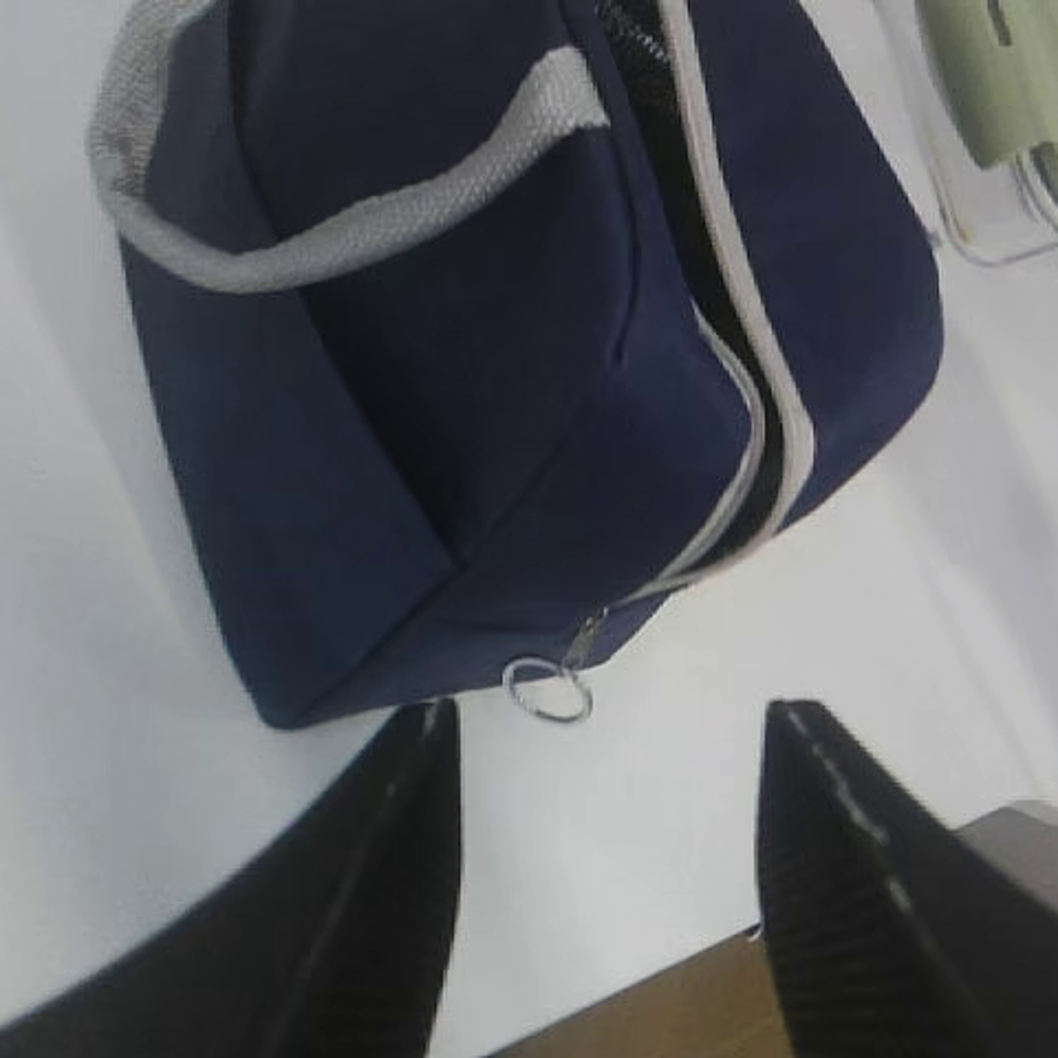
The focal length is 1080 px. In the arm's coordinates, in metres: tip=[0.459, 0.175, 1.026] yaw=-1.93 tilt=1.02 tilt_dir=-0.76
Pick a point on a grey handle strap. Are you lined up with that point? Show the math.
Grey handle strap: pixel (135, 104)
Spot straight below the gripper: (177, 982)
Offset right in the image ≈ -0.065 m
Offset up in the image ≈ 0.242 m
Image right, in the arm's axes = (cos(yaw), sin(yaw)) = (cos(-1.93), sin(-1.93)) = (-0.352, -0.936)
Image up, in the arm's axes = (-sin(yaw), cos(yaw)) = (0.936, -0.352)
Move = offset right × image right + offset up × image up = -0.065 × (-0.352, -0.936) + 0.242 × (0.936, -0.352) = (0.249, -0.024) m
Goal = tip + move = (0.459, 0.175) + (0.249, -0.024) = (0.708, 0.151) m
Length of the move = √(0.249² + (-0.024)²) = 0.250 m
Lined up (within 0.02 m)? 0.250 ≥ 0.02, so no
